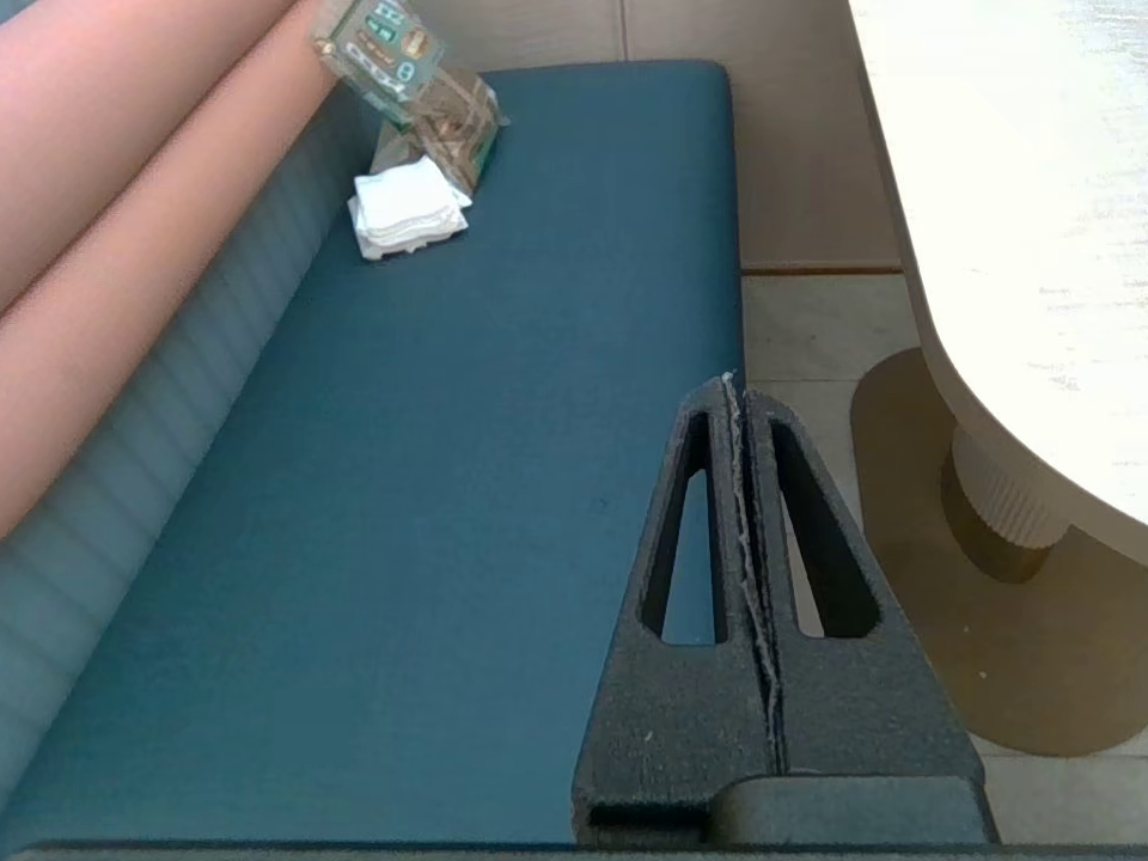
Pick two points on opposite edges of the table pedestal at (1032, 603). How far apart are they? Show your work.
Actual size ≈ 72.5 cm
Edges: (901, 353), (1108, 747)
Size in the image = √((1108 − 901)² + (747 − 353)²) = 445 px
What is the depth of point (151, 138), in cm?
68.0
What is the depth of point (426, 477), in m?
0.75
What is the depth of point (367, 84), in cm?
97.6
